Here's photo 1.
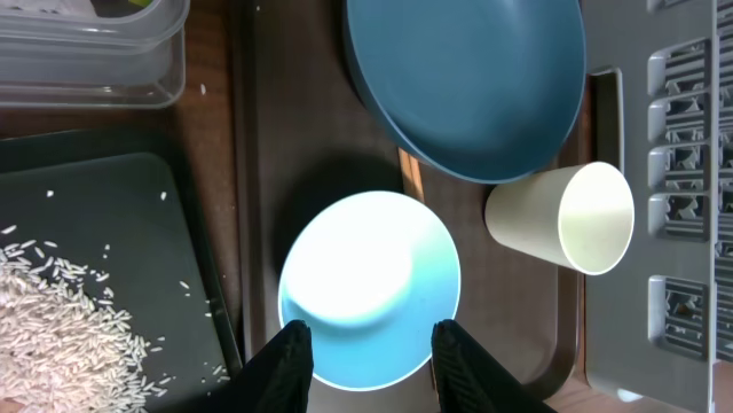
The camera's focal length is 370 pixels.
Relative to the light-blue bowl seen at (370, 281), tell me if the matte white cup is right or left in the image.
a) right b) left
a
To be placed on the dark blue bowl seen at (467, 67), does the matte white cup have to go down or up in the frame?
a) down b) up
b
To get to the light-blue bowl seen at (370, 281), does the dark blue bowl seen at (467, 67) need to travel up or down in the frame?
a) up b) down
b
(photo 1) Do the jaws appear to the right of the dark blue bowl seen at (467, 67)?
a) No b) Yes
a
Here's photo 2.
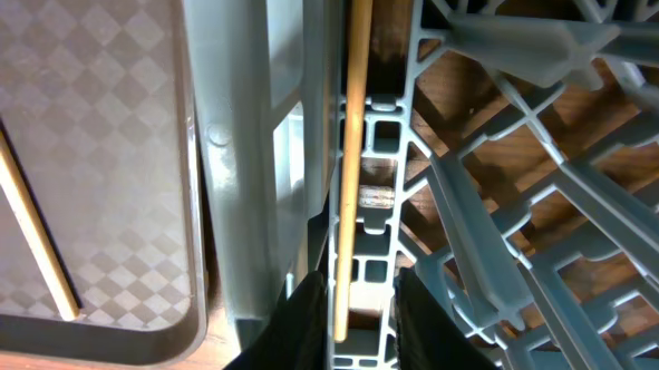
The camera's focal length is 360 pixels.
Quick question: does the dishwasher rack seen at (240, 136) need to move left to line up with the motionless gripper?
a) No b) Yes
a
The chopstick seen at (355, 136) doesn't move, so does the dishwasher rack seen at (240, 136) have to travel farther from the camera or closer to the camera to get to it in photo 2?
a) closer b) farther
b
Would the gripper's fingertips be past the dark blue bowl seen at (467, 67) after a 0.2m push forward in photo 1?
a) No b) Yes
a
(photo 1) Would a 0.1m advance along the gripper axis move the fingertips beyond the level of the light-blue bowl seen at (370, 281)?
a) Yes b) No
b
